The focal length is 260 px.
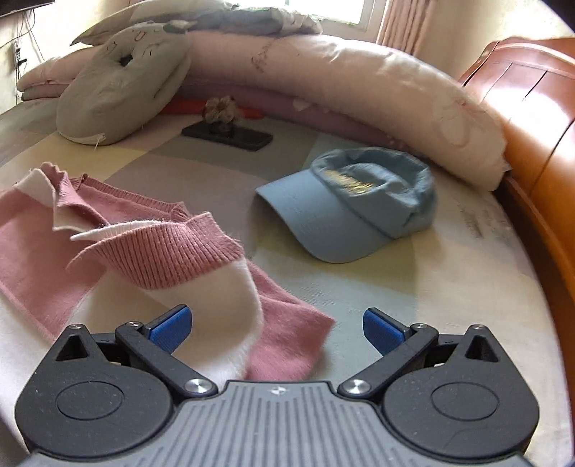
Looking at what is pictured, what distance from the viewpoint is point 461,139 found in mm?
424

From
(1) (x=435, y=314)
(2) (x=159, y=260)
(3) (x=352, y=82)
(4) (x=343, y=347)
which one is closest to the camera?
(2) (x=159, y=260)

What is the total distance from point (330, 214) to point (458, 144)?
0.39 meters

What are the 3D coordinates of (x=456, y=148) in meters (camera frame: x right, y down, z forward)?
(0.363, -0.201, 0.431)

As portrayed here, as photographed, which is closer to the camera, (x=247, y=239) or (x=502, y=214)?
(x=247, y=239)

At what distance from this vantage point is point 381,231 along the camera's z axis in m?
0.30

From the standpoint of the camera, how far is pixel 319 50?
448mm

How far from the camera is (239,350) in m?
0.14

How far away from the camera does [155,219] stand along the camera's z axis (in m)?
0.27

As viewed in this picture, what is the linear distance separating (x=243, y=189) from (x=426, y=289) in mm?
251

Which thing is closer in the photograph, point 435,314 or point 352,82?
point 435,314

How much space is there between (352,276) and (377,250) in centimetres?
5.7

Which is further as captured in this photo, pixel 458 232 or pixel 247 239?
pixel 458 232

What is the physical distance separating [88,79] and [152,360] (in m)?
0.65

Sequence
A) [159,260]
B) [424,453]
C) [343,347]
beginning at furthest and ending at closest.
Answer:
[343,347], [159,260], [424,453]

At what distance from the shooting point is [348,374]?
0.19m

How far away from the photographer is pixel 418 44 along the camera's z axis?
135.3cm

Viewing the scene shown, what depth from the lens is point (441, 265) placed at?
0.29 m

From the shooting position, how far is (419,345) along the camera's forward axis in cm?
7.1

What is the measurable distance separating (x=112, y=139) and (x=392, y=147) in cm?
56.5

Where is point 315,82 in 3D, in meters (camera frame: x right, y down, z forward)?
(0.074, -0.324, 0.453)

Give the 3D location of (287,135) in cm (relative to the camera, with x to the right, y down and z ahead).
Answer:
(1.8, -21.7, 49.0)

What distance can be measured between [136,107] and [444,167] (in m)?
0.63
